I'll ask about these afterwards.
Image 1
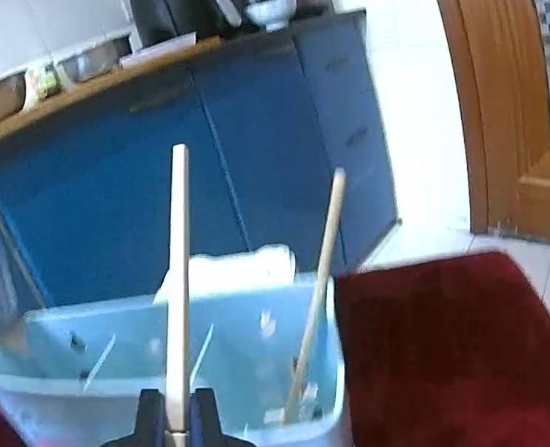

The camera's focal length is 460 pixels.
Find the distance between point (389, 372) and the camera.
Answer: 335 millimetres
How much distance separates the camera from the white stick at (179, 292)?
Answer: 130 millimetres
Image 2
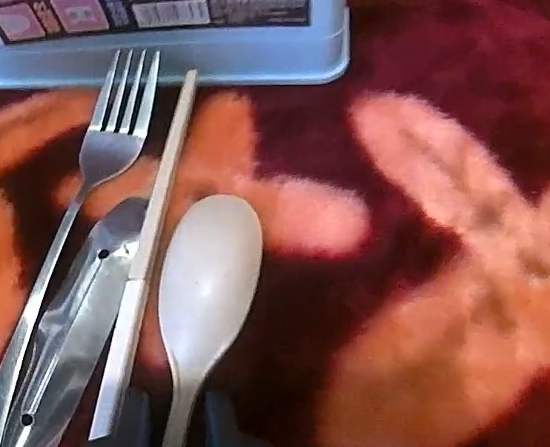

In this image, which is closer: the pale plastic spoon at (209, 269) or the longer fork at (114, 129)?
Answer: The pale plastic spoon
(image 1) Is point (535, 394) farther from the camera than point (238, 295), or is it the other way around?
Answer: Point (535, 394)
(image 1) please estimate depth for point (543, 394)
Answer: 272 millimetres
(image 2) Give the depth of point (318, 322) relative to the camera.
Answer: 127 millimetres
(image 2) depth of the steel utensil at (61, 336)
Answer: 118 millimetres
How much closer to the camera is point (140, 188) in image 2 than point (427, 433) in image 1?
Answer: 124 millimetres
